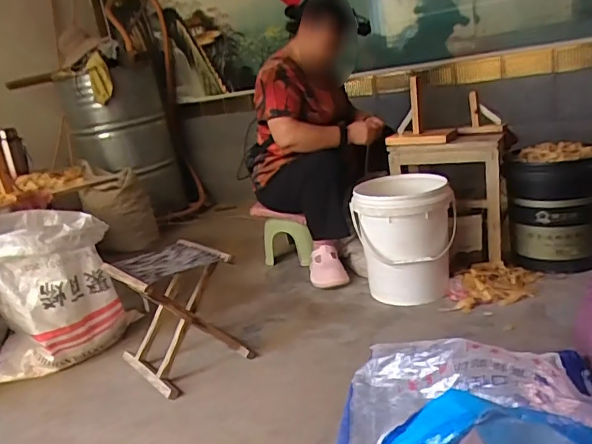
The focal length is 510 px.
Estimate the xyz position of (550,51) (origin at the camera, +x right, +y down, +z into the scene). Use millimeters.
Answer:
(1057, -708, 2117)

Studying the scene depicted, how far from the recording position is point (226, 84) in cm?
272.8

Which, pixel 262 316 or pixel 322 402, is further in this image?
pixel 262 316

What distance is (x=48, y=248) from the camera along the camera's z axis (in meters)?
1.36

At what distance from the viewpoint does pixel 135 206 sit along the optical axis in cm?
240.2

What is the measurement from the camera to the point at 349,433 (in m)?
1.01

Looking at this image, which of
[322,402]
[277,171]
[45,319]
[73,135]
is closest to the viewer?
[322,402]

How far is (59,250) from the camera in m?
1.39

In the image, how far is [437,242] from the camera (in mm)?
1481

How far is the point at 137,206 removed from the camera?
2.41m

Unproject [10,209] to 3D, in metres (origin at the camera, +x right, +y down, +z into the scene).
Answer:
(-0.855, -0.037, 1.523)

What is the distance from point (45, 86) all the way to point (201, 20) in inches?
33.34

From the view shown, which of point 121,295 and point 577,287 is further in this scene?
point 121,295

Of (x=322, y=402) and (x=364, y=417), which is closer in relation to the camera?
(x=364, y=417)

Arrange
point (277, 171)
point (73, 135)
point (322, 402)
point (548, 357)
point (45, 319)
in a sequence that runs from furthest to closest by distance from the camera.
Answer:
point (73, 135) > point (277, 171) > point (45, 319) > point (322, 402) > point (548, 357)

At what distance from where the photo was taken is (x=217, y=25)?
8.331 feet

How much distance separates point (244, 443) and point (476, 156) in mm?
1049

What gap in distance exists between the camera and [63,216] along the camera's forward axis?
1.59 meters

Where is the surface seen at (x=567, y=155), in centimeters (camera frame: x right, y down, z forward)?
(84.7, -20.7, 158.4)

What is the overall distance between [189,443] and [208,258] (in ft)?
1.44

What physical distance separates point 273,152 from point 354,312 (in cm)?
60.3

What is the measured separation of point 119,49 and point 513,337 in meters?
2.22

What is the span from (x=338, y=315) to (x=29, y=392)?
88.2 cm
